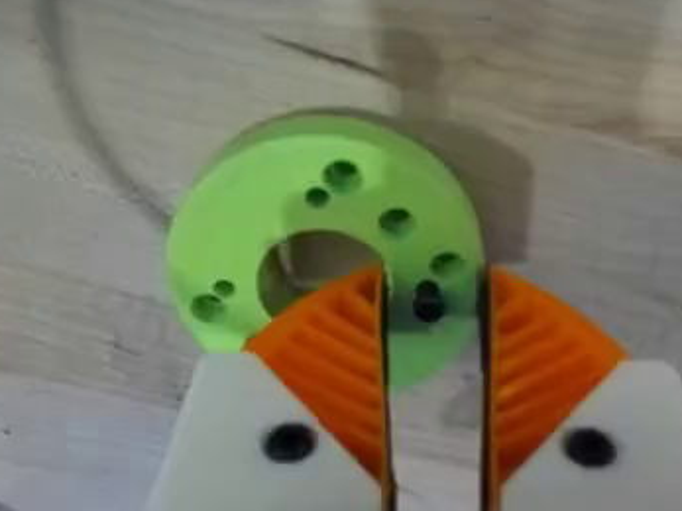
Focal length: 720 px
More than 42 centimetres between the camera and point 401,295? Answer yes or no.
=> no
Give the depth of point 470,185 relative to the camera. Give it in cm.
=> ~20.2 centimetres
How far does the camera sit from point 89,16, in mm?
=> ~189 millimetres
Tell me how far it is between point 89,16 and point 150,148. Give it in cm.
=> ~3.7 centimetres
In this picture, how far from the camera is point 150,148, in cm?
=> ~20.6 centimetres
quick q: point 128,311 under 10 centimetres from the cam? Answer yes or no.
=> no
